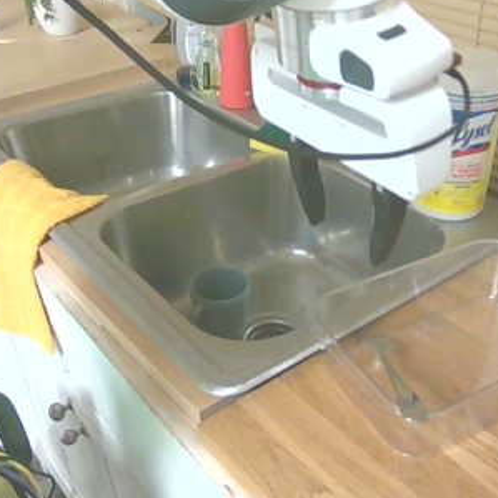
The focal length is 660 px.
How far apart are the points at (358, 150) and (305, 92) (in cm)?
6.9
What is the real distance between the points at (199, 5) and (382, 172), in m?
0.175
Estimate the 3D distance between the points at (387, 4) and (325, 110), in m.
0.092
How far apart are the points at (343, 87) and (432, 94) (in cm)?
6.0
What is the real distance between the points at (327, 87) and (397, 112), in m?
0.069
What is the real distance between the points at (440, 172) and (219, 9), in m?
0.187
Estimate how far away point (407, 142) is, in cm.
43.3
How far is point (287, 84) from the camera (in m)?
0.530
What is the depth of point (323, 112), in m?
0.502
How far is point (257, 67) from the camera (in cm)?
54.9
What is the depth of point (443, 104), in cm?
43.9
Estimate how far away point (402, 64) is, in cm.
41.1
